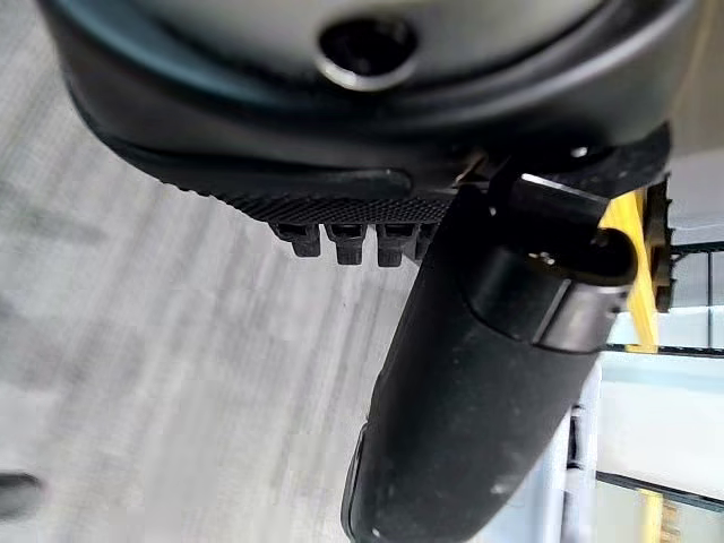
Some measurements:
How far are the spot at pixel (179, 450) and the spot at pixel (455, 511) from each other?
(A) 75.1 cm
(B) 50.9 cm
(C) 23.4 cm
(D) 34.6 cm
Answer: (A) 75.1 cm
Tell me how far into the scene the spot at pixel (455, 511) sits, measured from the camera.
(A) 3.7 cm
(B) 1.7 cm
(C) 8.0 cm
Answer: (C) 8.0 cm
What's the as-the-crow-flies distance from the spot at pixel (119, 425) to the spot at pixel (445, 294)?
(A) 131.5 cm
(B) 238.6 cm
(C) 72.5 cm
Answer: (C) 72.5 cm
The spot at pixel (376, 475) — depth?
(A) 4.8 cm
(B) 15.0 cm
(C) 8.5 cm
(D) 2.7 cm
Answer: (C) 8.5 cm
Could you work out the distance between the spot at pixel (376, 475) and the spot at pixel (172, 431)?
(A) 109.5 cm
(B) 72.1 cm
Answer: (B) 72.1 cm
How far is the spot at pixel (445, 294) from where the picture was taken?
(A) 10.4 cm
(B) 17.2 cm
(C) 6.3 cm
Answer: (C) 6.3 cm
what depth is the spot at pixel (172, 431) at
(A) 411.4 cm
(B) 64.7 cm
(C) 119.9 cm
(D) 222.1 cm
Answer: (B) 64.7 cm
